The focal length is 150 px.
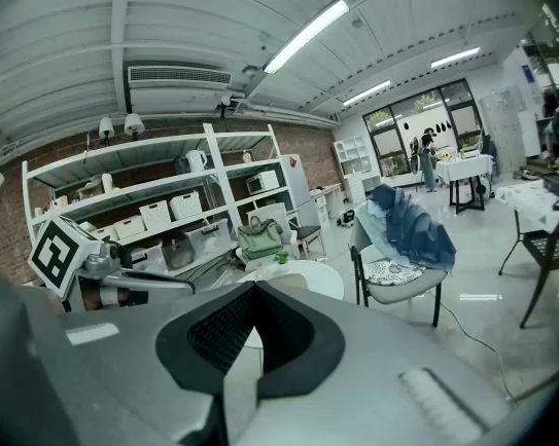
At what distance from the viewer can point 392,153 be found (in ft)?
12.942

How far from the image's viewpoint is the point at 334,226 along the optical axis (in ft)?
9.686

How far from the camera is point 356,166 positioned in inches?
172.38

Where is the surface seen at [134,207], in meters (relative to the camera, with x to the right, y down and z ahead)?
(-1.744, -0.155, 1.405)

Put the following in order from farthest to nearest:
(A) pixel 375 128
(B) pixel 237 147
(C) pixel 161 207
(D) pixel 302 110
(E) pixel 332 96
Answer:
(A) pixel 375 128 > (D) pixel 302 110 > (E) pixel 332 96 > (B) pixel 237 147 > (C) pixel 161 207

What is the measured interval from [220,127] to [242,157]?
2.102 feet

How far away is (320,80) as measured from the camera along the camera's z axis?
2352 mm

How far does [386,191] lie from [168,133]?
257.7 cm

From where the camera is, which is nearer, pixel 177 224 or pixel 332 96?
pixel 177 224

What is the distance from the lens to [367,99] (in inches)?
140.92

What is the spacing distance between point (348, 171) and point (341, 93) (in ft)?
7.586

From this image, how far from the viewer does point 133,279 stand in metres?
0.123

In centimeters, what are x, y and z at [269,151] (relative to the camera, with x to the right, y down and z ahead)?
(-17.9, -138.9, 282.5)

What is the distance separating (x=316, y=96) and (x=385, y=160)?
2.881m

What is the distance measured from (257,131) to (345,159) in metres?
2.907

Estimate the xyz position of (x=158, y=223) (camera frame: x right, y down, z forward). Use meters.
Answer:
(-1.081, 0.026, 1.151)

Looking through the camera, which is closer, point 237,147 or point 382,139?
point 237,147

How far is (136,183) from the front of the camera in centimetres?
140.2

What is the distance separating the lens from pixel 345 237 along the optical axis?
2.351 meters

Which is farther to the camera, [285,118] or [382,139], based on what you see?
[382,139]

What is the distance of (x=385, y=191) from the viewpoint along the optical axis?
2.648 ft

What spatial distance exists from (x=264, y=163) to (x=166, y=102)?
5.089 feet

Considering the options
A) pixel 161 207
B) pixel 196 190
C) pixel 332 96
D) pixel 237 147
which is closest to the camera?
pixel 161 207
